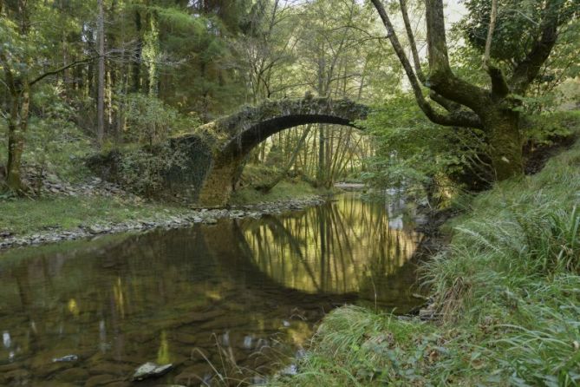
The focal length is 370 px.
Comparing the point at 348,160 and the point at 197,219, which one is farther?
the point at 348,160

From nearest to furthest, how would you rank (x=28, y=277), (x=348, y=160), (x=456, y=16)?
(x=28, y=277), (x=456, y=16), (x=348, y=160)

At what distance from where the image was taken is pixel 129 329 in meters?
3.48

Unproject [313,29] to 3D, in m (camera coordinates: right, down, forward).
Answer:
(0.99, -6.98, 15.59)

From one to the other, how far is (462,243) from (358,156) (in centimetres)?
3065

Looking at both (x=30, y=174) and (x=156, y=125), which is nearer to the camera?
(x=30, y=174)

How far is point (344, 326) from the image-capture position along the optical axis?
9.60 ft

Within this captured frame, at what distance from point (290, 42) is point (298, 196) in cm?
772

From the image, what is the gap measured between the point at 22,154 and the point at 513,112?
34.6ft

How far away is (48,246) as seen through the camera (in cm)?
700

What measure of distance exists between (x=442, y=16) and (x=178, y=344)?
538 cm

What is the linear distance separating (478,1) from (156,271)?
741 centimetres

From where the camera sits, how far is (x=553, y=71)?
7000mm

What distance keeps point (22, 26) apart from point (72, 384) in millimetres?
10059

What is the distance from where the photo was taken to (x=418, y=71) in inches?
225

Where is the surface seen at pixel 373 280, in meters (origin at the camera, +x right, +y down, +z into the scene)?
(1.14, 1.19, 5.04)

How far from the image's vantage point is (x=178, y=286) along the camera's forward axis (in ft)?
15.9

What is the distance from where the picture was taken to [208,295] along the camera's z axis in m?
4.50

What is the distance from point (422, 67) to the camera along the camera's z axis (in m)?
7.52

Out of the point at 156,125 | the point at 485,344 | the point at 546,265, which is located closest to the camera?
the point at 485,344

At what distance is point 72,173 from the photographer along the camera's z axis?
11297 mm

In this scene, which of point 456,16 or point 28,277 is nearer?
point 28,277

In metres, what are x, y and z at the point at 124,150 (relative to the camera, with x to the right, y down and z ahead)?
(-5.53, -1.43, 12.27)
